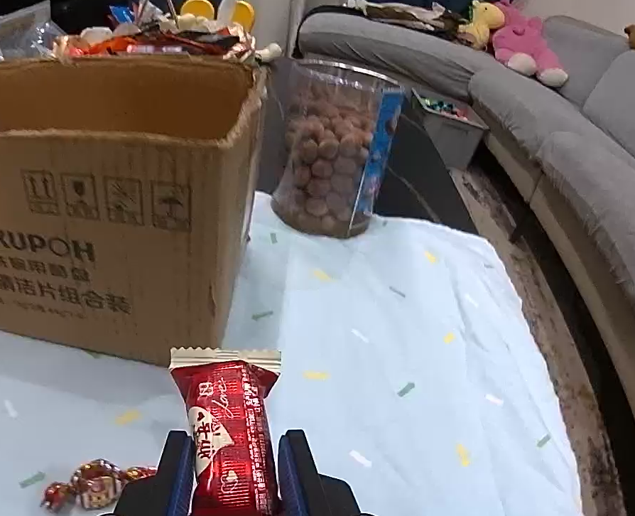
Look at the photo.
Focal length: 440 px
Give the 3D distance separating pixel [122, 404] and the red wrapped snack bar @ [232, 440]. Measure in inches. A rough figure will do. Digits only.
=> 6
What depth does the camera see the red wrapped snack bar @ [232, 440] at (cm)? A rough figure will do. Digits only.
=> 10
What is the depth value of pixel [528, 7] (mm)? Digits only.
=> 2211
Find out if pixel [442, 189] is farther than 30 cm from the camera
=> yes
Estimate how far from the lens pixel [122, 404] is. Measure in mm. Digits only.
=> 223
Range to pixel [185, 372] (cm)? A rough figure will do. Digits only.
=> 12
